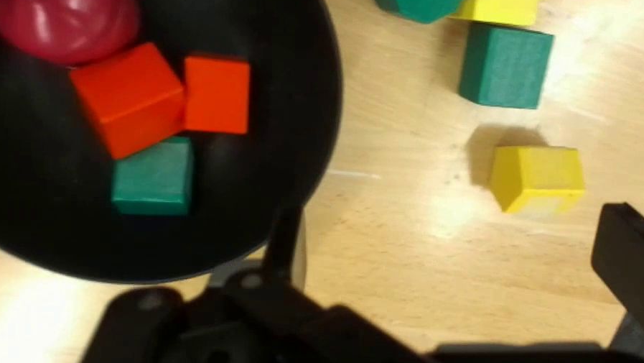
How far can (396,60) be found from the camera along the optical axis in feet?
0.951

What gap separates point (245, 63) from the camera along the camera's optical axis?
0.802ft

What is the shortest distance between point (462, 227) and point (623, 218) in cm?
19.5

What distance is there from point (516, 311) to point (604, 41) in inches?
7.43

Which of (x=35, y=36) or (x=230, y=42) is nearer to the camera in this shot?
(x=35, y=36)

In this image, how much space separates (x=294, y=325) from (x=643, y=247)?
94 millimetres

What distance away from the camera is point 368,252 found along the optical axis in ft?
1.078

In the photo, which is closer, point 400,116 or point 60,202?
point 60,202

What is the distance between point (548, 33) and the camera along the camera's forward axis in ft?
0.974

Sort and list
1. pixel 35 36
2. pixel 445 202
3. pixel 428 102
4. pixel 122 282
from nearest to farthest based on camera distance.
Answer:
pixel 35 36 < pixel 122 282 < pixel 428 102 < pixel 445 202

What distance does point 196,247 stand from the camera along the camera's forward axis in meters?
0.252

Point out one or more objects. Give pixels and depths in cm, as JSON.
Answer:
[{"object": "green block", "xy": [151, 178], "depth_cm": 25.7}]

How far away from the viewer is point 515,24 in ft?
0.852

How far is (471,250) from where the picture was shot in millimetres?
340

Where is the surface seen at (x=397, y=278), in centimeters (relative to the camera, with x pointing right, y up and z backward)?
(4.9, -6.3, -33.9)

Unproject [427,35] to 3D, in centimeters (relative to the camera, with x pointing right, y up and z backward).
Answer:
(5.8, 8.0, -28.8)

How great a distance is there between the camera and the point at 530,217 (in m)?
0.339

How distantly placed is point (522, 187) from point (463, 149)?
0.045m
